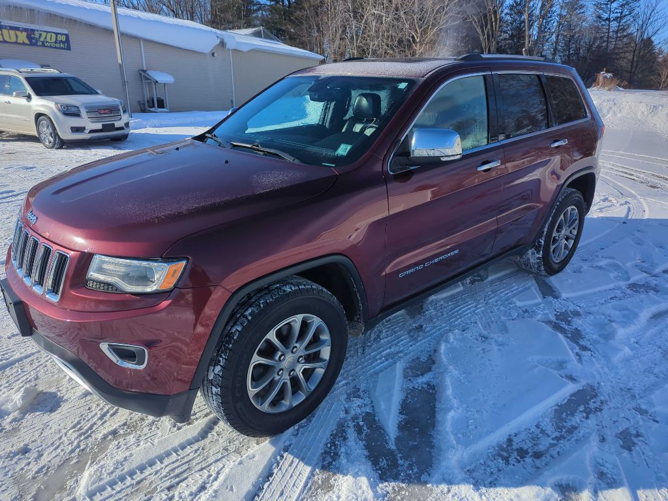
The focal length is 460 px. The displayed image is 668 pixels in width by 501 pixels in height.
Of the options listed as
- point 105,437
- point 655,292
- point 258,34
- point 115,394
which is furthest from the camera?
point 258,34

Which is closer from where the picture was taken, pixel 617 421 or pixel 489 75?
pixel 617 421

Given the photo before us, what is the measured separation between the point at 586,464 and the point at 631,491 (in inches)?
7.9

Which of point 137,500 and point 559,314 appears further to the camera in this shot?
point 559,314

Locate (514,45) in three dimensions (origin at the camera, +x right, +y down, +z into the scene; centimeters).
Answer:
(1615, -1837, 4159)

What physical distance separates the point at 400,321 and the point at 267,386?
4.74ft

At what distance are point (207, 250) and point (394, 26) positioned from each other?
22.0m

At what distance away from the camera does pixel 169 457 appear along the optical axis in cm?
232

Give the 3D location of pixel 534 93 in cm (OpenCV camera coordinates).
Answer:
(163, -127, 377)

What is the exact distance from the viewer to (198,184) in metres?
2.38

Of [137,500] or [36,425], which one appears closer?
[137,500]

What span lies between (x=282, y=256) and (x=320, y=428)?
1011 millimetres

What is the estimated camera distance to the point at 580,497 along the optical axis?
2.12 m

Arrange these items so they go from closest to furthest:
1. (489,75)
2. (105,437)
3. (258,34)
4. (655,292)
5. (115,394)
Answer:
(115,394) → (105,437) → (489,75) → (655,292) → (258,34)

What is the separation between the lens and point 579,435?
245cm

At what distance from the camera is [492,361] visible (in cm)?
303

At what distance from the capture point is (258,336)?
85.1 inches

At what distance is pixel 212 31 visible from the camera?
934 inches

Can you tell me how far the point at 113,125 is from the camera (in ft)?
35.2

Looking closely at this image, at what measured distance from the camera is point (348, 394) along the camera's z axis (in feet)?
9.01

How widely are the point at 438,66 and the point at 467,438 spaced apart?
2.26 metres

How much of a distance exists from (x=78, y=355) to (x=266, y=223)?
0.98 m

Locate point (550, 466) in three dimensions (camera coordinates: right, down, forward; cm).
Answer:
(106, 106, 227)
